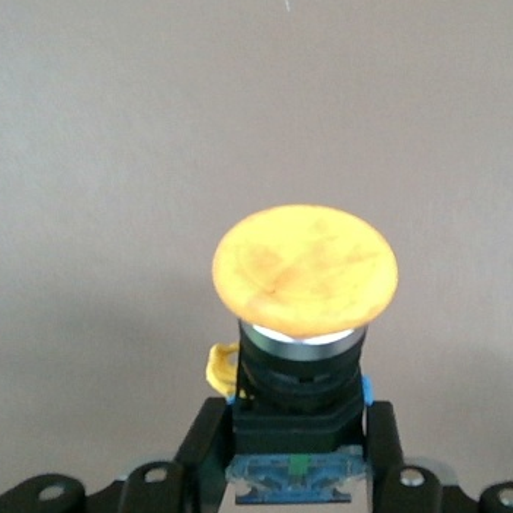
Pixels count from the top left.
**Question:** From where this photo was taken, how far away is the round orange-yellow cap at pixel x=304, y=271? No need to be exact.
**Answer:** That's 4 in.

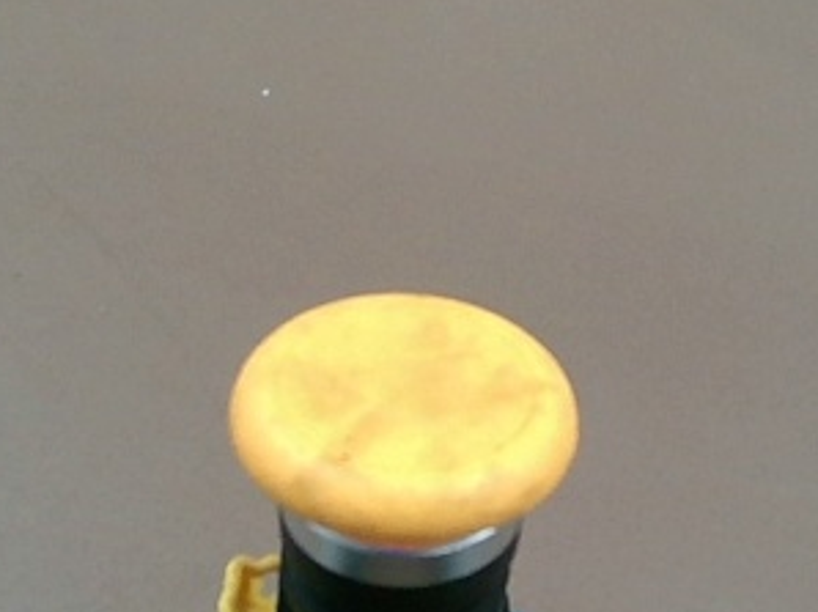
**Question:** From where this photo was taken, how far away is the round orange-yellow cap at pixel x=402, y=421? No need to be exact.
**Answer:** That's 4 in.

